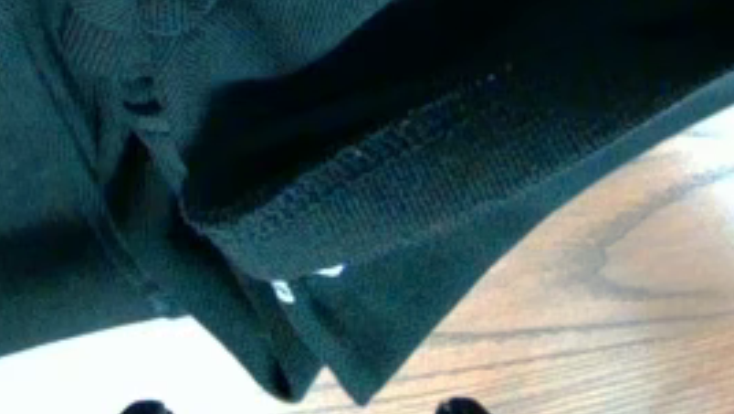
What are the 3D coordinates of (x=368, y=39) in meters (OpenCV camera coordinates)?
(0.000, -0.032, 0.167)

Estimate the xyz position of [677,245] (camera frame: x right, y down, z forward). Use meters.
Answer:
(0.106, 0.013, 0.317)

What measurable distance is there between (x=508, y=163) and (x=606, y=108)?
0.022 m

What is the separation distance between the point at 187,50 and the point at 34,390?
0.396 feet

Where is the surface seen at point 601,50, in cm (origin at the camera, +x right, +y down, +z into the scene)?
(4.5, -3.1, 17.5)

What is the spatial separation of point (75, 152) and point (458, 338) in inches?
6.56

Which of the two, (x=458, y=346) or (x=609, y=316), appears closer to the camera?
(x=458, y=346)

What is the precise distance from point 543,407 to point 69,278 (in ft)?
0.740

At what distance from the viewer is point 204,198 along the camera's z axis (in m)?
0.159

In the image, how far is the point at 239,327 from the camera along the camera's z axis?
195 millimetres

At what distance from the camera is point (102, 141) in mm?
161

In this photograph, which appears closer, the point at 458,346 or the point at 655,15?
the point at 655,15

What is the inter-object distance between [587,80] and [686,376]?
10.19 inches

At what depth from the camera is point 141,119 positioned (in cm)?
15.6

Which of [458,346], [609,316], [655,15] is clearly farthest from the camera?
[609,316]

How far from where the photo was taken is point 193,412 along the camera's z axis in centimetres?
26.0

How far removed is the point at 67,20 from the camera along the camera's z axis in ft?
0.468

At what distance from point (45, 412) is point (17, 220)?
85 mm

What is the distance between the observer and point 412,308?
8.36 inches

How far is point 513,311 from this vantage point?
0.298 meters

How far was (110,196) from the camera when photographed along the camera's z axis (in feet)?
0.560

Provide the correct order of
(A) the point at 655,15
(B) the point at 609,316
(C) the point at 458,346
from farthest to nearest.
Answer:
1. (B) the point at 609,316
2. (C) the point at 458,346
3. (A) the point at 655,15
